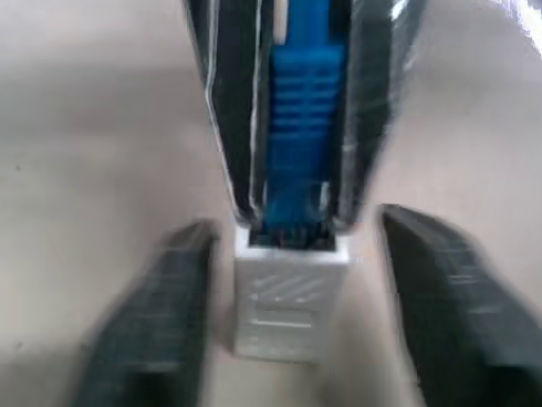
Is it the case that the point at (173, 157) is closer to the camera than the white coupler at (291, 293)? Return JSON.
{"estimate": false}
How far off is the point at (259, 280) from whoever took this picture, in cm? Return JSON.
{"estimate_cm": 8.5}
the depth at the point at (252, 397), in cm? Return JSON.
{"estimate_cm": 8.6}
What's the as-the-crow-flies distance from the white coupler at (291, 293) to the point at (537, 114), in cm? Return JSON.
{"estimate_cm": 11.8}
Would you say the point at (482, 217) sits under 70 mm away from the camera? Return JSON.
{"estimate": false}
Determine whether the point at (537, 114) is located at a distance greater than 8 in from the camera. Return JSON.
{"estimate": false}
